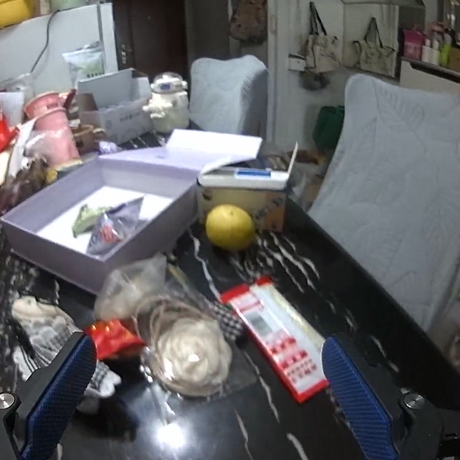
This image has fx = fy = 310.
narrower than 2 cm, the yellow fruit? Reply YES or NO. NO
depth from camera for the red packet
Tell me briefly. About 23.7 cm from the camera.
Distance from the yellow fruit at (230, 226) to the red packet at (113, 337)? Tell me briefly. Straight line: 18.0 cm.
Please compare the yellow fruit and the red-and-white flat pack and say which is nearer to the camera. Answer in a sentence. The red-and-white flat pack is nearer the lens.
